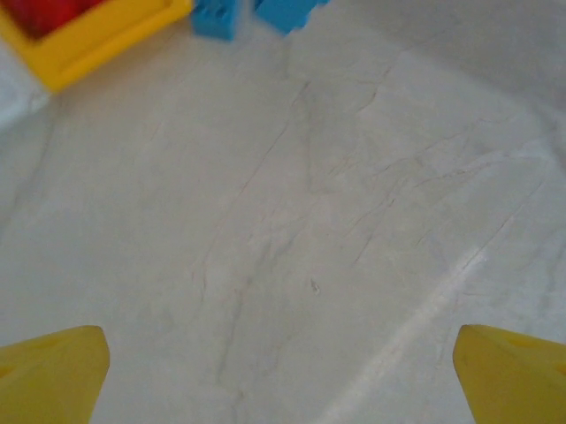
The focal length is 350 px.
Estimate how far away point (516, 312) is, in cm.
25.5
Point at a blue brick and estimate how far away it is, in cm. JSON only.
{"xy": [213, 17], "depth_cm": 26.0}
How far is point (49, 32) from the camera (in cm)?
23.9
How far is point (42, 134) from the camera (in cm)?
26.0
